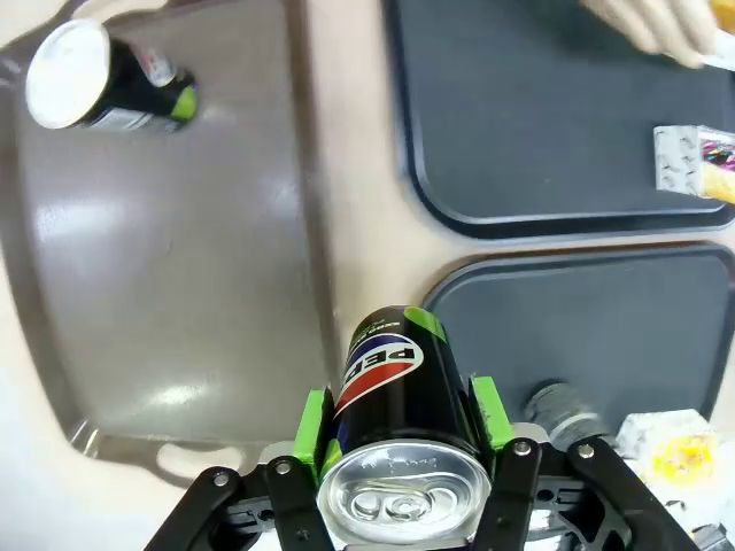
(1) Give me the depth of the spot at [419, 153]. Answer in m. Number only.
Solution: 0.263
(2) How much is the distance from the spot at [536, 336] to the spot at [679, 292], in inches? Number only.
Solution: 5.9
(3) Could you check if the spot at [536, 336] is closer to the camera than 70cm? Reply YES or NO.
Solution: YES.
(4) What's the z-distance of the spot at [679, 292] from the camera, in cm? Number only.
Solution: 30.5
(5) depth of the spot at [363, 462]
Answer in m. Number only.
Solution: 0.096
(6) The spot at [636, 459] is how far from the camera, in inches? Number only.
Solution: 12.5
